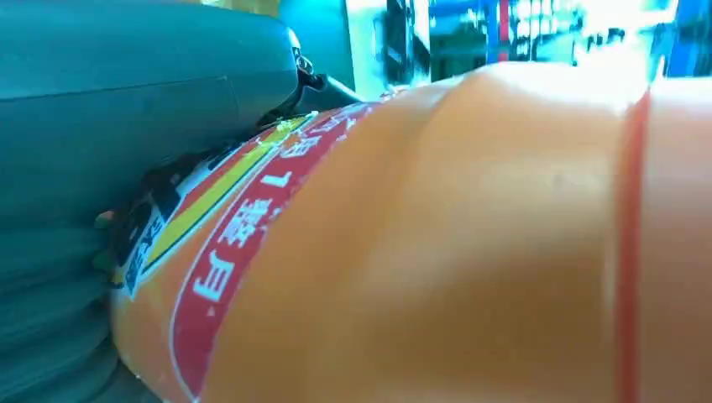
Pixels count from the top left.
* **range to the spot at pixel column 335, row 52:** 61.0 centimetres
